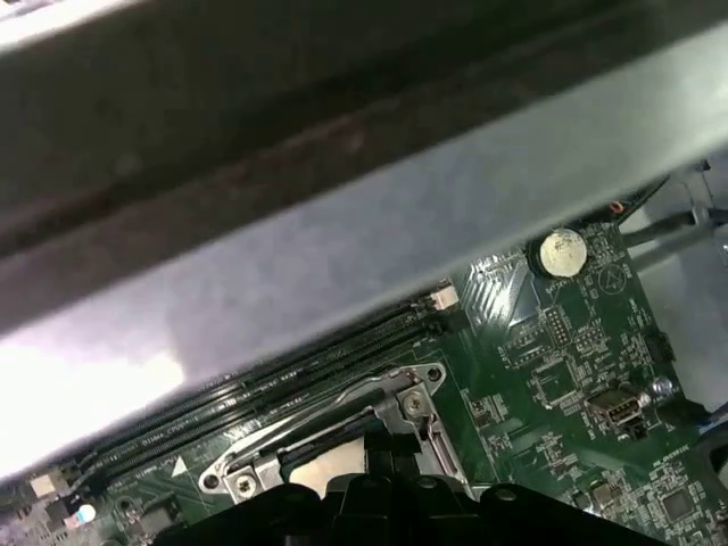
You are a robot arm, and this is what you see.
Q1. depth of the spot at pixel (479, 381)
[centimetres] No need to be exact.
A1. Around 18 cm.

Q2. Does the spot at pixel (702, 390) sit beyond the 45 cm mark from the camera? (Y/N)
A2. N.

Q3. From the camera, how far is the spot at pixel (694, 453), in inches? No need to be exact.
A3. Around 8 in.

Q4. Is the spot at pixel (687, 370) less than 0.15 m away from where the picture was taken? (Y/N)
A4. N.

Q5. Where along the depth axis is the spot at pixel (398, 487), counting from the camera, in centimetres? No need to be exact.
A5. About 12 cm.

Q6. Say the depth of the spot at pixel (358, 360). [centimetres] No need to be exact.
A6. I'd estimate 18 cm.

